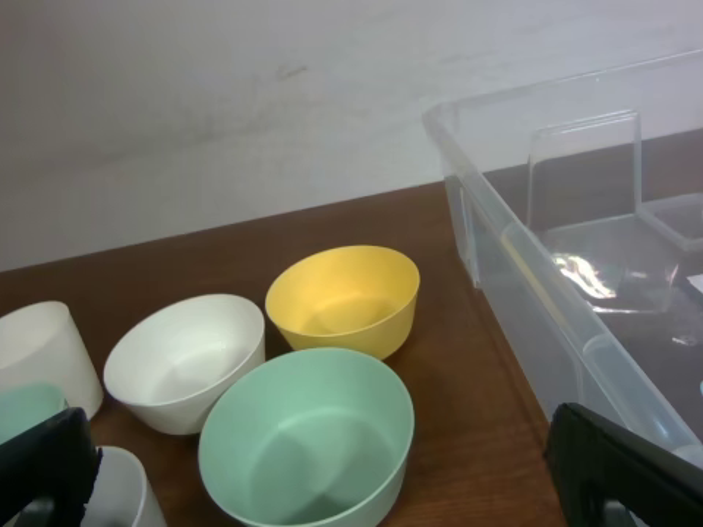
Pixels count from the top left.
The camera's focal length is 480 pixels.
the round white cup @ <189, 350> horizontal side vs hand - Left
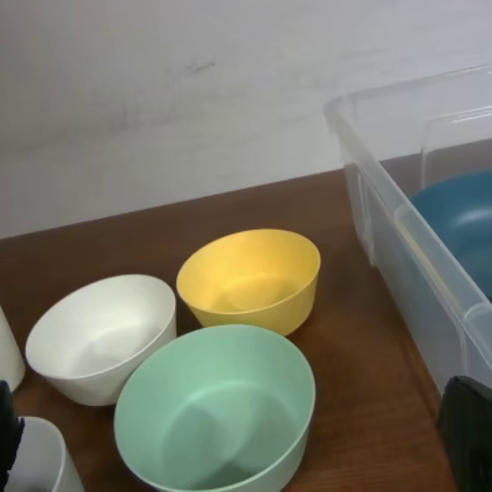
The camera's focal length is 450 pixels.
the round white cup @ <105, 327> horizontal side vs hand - Left
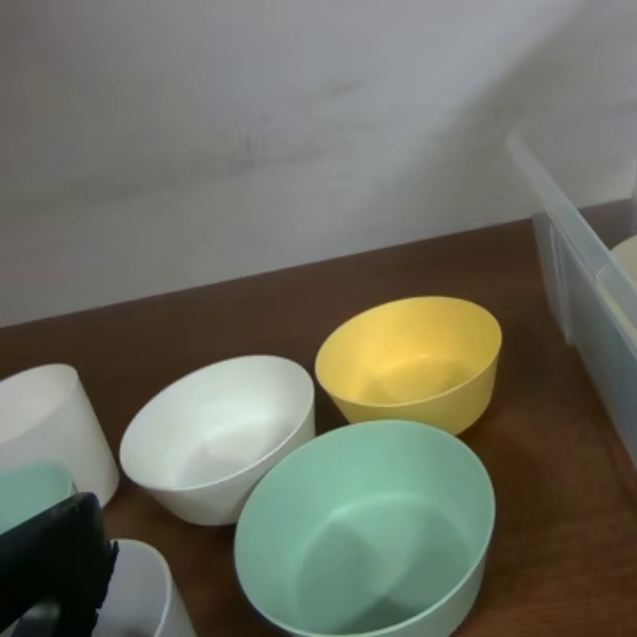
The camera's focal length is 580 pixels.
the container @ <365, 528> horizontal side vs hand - Left
